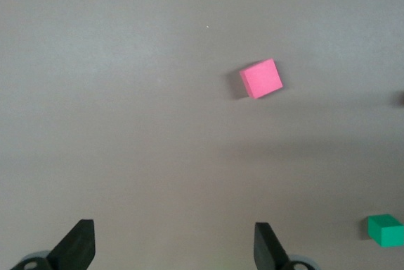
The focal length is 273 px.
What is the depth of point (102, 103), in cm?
60.6
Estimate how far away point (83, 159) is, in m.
0.636
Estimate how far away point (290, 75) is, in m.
0.578
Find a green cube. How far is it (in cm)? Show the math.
Location: (386, 230)
Edge pixels: (386, 214), (386, 246)
Apparent span = 246 - 214 = 32 px
True span ~ 7.3 cm
Depth = focal length * true span / apparent span = 273 * 7.3 / 32 = 62.3 cm
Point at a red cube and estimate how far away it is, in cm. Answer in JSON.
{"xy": [261, 79], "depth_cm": 52.3}
